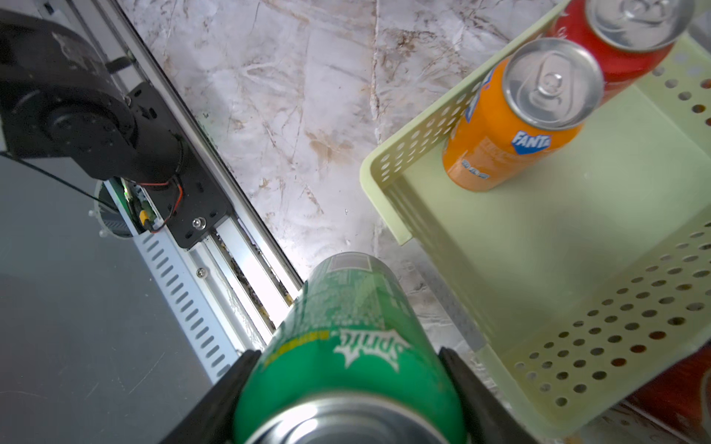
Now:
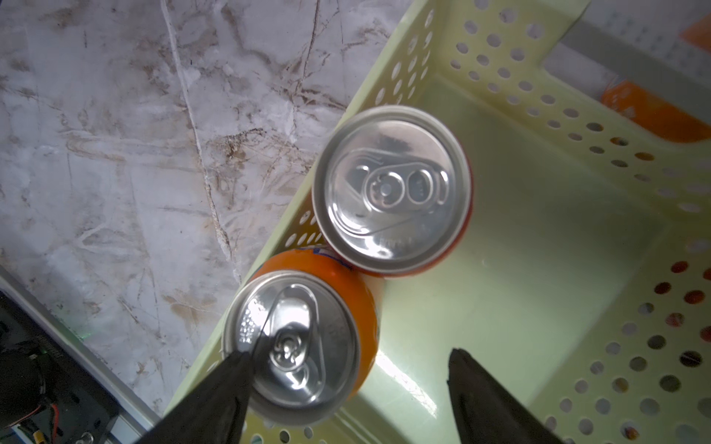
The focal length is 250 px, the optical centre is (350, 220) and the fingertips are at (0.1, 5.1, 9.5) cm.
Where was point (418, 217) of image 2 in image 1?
[653, 27]
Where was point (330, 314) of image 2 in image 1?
[588, 71]
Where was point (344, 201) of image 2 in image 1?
[607, 7]
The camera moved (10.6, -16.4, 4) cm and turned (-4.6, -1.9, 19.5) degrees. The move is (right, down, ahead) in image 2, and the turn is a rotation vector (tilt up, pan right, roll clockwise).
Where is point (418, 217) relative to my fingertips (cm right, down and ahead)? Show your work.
In image 1: (653, 27)
Lens distortion: small
Corrected for the turn = (653, 27) rotated by (4.6, 1.9, -19.5) degrees = (605, -123)
Parallax in y = -123 - 217 = -340 px
Pixels from centre = -123 - 220 = -343 px
Depth = (focal length · move down - pixels from centre · move ahead) / parallax = (250 · (-16.4) - (-343) · 4) / (-340) = (-4100 - (-1372)) / (-340) = -2728 / (-340) = 8.0 cm
Right of the camera = (x - centre x) · depth / focal length = (418 - 350) · 8.0 / 250 = 2.2 cm
Down from the camera = (y - centre y) · depth / focal length = (217 - 220) · 8.0 / 250 = -0.1 cm
Offset = (right, down, depth) - fingertips = (2.2, -0.1, 8.0) - (0.1, 5.1, 9.5) = (2.1, -5.2, -1.5) cm
Between the fingers? no
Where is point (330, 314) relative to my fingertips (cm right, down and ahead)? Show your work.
In image 1: (588, 71)
Lens distortion: small
Corrected for the turn = (588, 71) rotated by (4.6, 1.9, -19.5) degrees = (547, -44)
Parallax in y = -44 - 314 = -358 px
Pixels from centre = -44 - 220 = -264 px
Depth = (focal length · move down - pixels from centre · move ahead) / parallax = (250 · (-16.4) - (-264) · 4) / (-358) = (-4100 - (-1056)) / (-358) = -3044 / (-358) = 8.5 cm
Right of the camera ≈ -0.7 cm
Down from the camera ≈ 3.0 cm
Offset = (right, down, depth) - fingertips = (-0.7, 3.0, 8.5) - (0.1, 5.1, 9.5) = (-0.8, -2.1, -1.0) cm
Between the fingers? no
